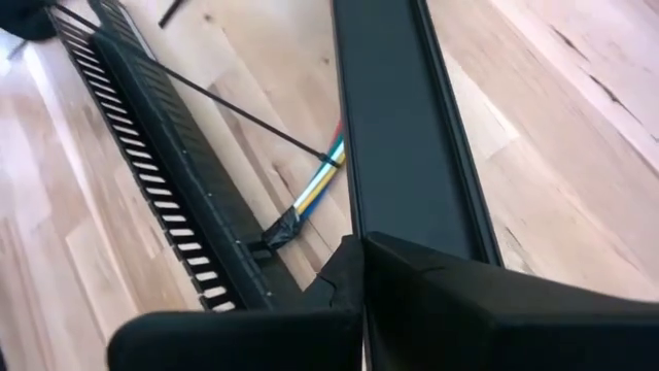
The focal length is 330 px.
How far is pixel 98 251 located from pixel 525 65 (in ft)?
1.350

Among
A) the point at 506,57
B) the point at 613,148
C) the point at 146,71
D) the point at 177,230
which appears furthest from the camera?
the point at 146,71

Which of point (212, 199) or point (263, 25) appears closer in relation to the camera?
point (212, 199)

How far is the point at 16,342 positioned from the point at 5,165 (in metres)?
0.202

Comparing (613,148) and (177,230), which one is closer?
(613,148)

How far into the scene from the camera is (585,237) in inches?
8.10

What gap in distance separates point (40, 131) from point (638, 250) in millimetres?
556

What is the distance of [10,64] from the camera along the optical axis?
0.403 metres

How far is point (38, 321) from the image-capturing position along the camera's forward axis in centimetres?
35.2

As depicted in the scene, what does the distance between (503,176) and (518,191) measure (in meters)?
0.013

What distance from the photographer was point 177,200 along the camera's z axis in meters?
0.293

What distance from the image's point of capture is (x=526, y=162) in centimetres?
22.0

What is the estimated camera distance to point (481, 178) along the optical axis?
22.8cm

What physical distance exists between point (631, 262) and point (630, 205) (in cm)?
3.4

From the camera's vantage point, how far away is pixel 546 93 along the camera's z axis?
21.9cm

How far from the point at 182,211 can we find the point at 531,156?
10.78 inches

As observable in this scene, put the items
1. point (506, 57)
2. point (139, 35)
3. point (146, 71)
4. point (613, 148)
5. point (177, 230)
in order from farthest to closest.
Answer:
point (139, 35), point (146, 71), point (177, 230), point (506, 57), point (613, 148)

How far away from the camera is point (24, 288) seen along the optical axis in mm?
363

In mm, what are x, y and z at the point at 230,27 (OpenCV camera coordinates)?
(-93, -146, 304)

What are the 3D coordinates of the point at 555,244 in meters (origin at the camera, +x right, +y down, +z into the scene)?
(0.144, 0.037, 0.211)

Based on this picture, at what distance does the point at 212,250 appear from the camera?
0.285 metres

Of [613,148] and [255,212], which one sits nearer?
[613,148]

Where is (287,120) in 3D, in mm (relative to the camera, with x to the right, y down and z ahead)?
(-36, -55, 278)
